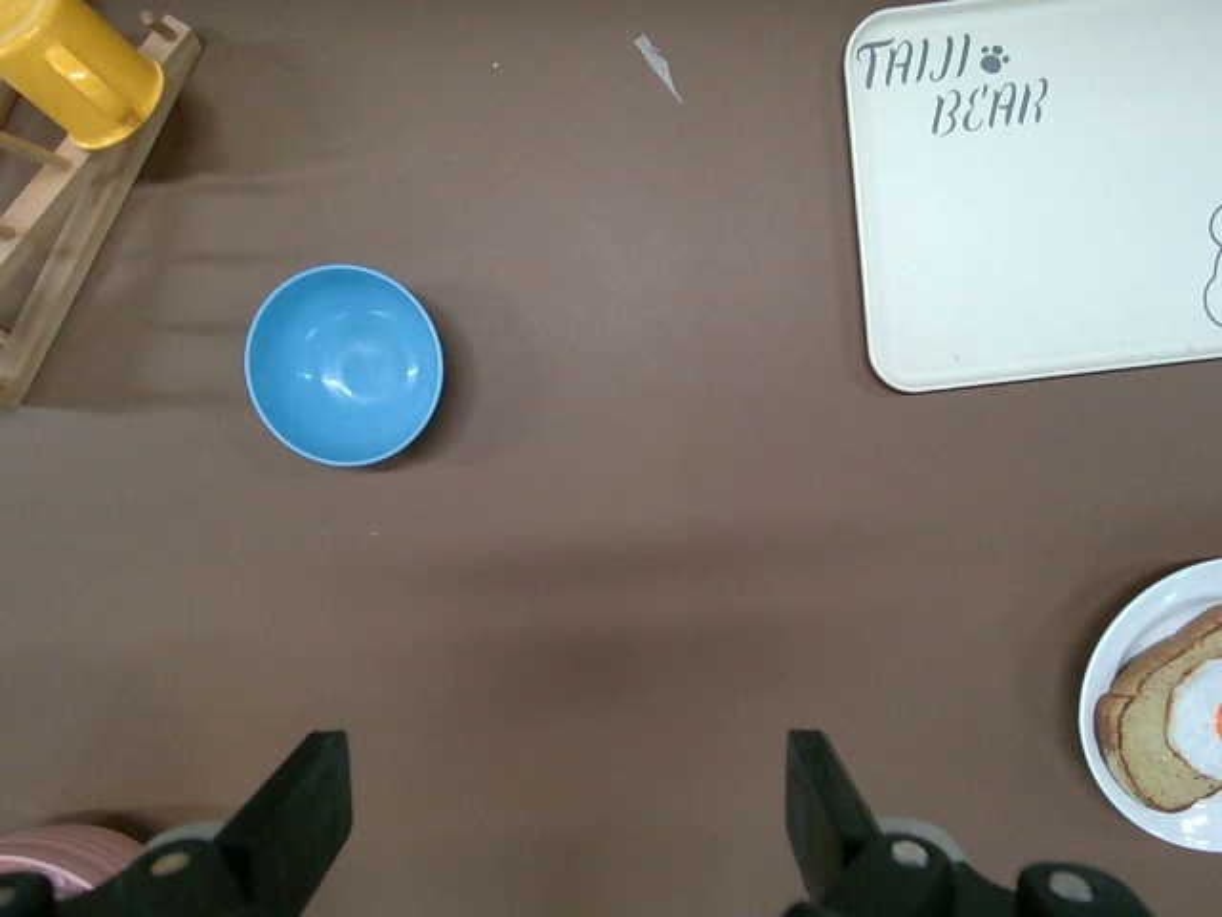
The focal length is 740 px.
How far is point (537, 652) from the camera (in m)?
0.566
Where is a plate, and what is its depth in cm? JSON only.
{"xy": [1180, 597], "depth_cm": 54.0}
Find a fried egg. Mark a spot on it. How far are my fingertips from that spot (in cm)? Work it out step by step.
Where the fingertips would meet: at (570, 747), depth ≈ 16.4 cm
Fried egg: at (1194, 711), depth ≈ 53.2 cm
Forward = object depth − fingertip depth = 53.2 − 16.4 = 36.8 cm
Right of the fingertips ≈ 42.9 cm
Down from the fingertips ≈ 11.5 cm
Distance = √(forward² + right² + down²) = √(36.8² + 42.9² + 11.5²) = 57.7 cm
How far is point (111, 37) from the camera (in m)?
0.471
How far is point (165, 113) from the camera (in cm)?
53.1
